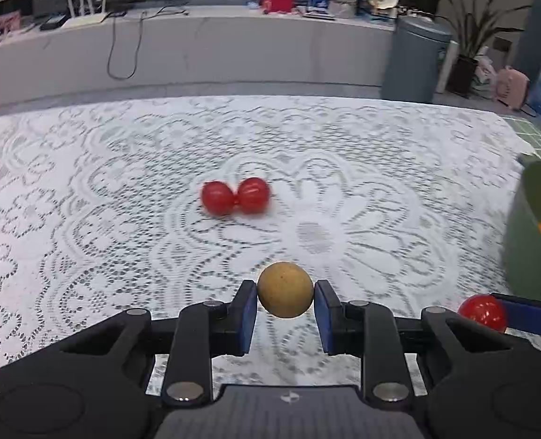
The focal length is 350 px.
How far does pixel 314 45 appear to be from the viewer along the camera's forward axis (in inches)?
55.75

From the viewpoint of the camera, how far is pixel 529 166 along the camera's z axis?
0.869 ft

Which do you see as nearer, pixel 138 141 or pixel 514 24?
pixel 138 141

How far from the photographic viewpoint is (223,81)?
1471 millimetres

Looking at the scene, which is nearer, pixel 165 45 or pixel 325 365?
pixel 325 365

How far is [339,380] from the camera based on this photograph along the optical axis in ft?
0.681

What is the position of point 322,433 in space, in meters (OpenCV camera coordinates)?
(0.008, 0.037, 0.051)

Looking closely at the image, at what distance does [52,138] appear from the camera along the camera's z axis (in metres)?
0.379

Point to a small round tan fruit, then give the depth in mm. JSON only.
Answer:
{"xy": [285, 289], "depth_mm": 145}

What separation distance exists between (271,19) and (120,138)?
1.196m

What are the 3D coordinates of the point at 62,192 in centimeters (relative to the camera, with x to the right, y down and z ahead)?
(-21.2, -2.5, 31.1)

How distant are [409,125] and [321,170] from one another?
195mm

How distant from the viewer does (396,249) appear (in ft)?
0.956

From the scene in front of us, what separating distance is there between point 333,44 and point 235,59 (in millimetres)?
445

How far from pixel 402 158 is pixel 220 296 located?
0.905 feet

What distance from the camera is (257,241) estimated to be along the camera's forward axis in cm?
28.8

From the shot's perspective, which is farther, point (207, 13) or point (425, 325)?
point (207, 13)

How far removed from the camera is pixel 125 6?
1.326 meters

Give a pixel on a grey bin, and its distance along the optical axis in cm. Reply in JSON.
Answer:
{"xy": [417, 57], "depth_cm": 127.9}
